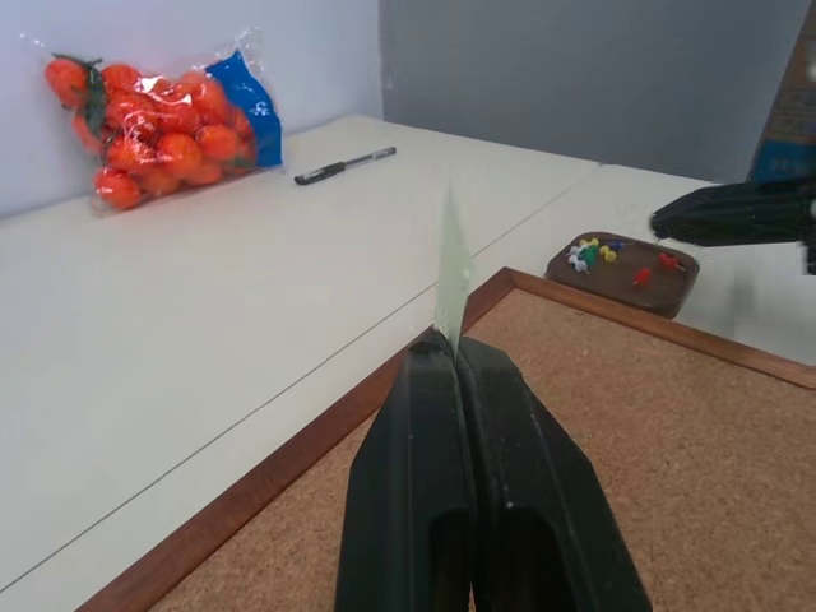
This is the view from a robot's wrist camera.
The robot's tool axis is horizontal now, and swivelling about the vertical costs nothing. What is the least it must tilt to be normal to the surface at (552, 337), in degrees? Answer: 89 deg
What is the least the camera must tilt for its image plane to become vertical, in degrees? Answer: 33 deg
